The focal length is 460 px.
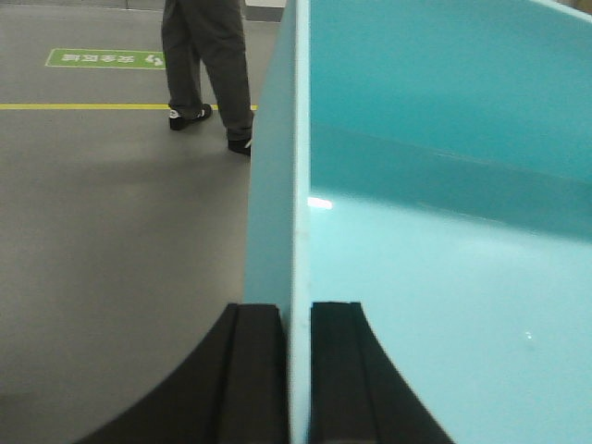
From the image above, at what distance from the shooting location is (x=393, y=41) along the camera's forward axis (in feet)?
0.776

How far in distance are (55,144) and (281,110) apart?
2194 millimetres

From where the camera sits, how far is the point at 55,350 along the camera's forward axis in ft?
4.201

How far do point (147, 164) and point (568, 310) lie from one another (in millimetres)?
1957

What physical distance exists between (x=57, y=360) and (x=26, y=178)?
0.912 meters

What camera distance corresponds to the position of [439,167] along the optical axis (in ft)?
0.845

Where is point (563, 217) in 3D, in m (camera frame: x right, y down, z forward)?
(0.174, 0.010, 0.286)

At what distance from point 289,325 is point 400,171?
0.542 feet

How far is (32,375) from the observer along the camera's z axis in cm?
121.6

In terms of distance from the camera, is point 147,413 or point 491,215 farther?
point 491,215

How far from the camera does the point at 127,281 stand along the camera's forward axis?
1.490 meters

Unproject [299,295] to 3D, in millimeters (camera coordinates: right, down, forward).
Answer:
(3, 22, 106)

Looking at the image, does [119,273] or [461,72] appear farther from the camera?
[119,273]

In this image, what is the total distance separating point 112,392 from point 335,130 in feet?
3.913

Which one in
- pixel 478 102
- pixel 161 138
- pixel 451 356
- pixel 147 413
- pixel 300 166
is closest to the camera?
pixel 147 413

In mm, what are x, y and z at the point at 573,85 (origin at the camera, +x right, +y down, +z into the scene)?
(168, -68, 267)

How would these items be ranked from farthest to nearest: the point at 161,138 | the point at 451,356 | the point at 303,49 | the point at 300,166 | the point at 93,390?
the point at 161,138 > the point at 93,390 > the point at 451,356 > the point at 303,49 > the point at 300,166

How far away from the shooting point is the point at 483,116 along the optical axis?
0.868 ft

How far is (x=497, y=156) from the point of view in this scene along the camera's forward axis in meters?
0.279

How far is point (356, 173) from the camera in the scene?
24.2 cm

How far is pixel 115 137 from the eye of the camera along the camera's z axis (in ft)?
7.163

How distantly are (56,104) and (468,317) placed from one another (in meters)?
2.582

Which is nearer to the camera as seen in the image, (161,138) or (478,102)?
(478,102)
